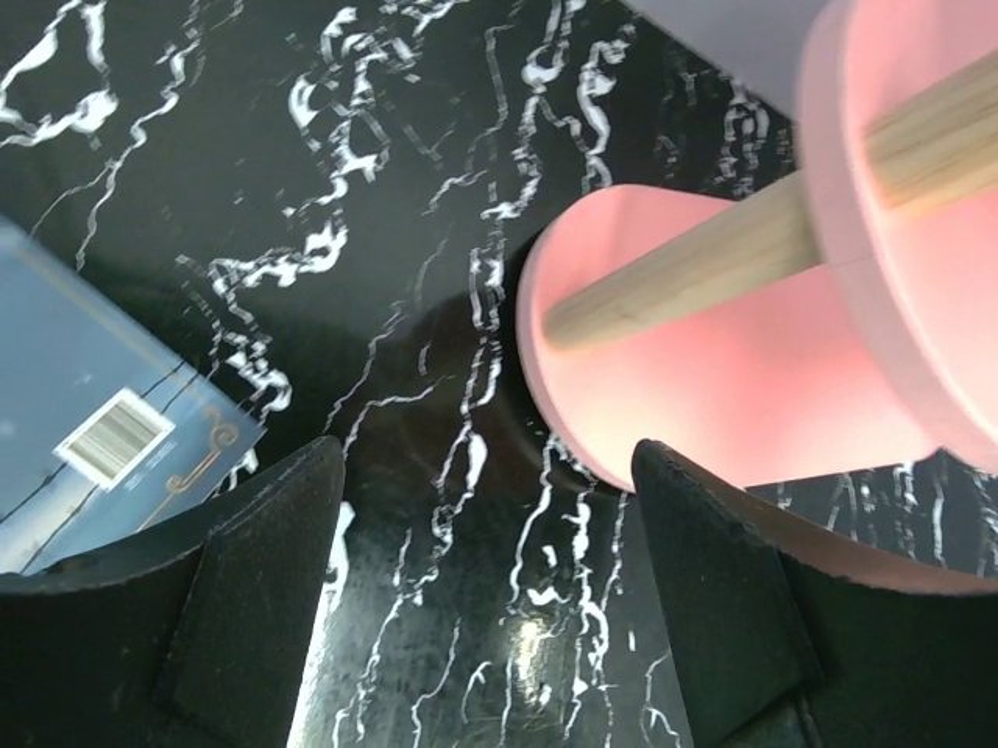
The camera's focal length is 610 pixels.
The horizontal direction the wooden post at (933, 148) must move in the image to reach the blue-covered book at (119, 437) is left.
Pushing the wooden post at (933, 148) to the blue-covered book at (119, 437) moves it, in depth from the camera, farther
the on-screen vertical direction for getting the wooden post at (933, 148) to the blue-covered book at (119, 437) is down
